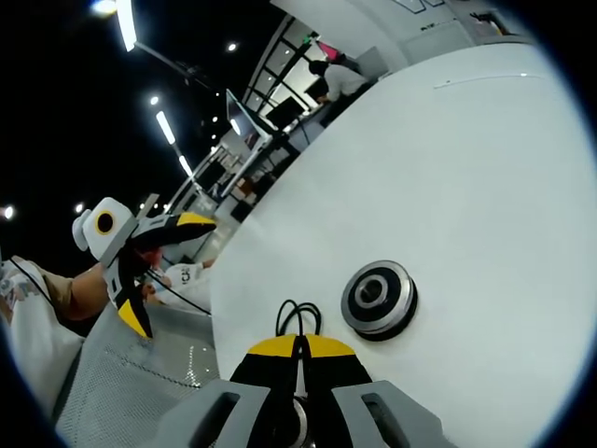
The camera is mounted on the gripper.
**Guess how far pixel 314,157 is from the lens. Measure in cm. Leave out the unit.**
46.1

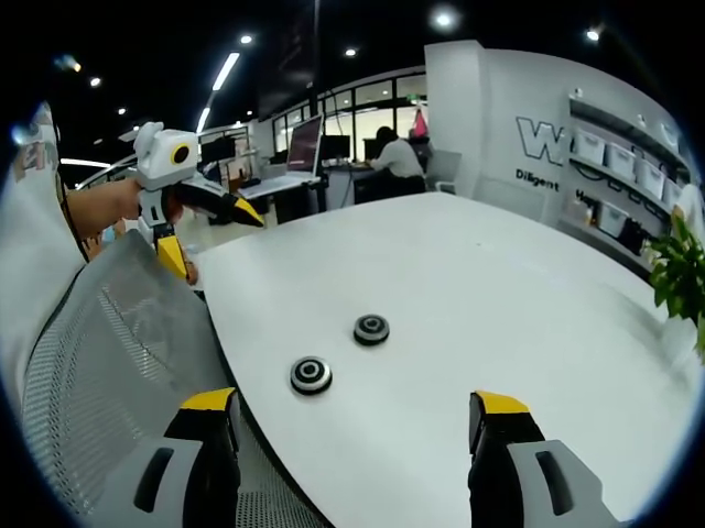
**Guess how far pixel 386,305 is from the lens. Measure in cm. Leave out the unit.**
34.1

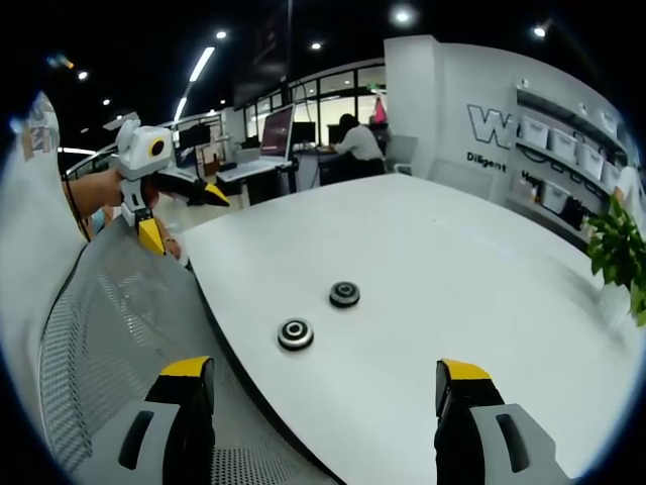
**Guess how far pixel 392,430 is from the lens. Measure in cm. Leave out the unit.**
14.9

